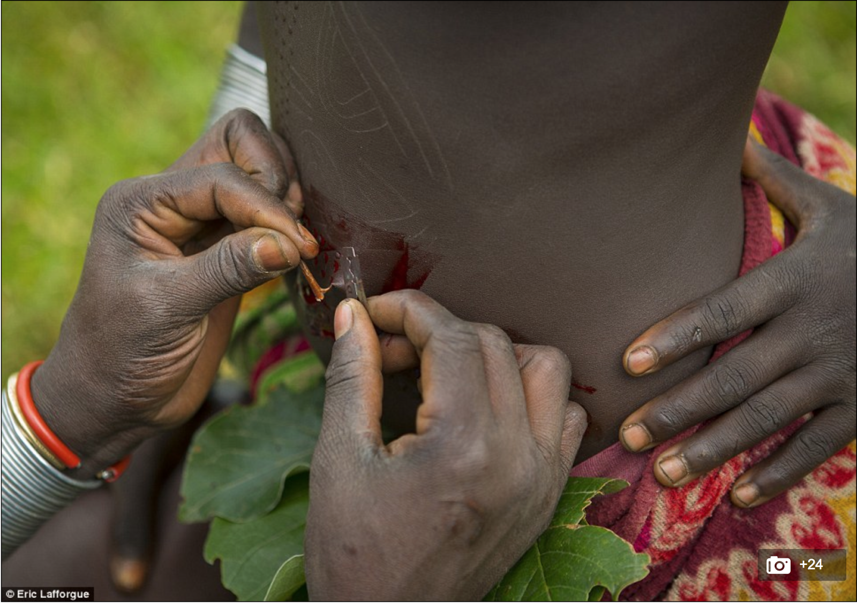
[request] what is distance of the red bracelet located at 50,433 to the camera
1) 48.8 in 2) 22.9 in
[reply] 2
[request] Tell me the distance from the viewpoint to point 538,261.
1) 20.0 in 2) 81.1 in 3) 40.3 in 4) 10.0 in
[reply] 1
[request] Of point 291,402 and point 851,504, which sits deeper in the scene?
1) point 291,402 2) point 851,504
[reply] 1
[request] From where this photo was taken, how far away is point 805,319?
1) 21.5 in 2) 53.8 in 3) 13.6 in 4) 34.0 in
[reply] 1
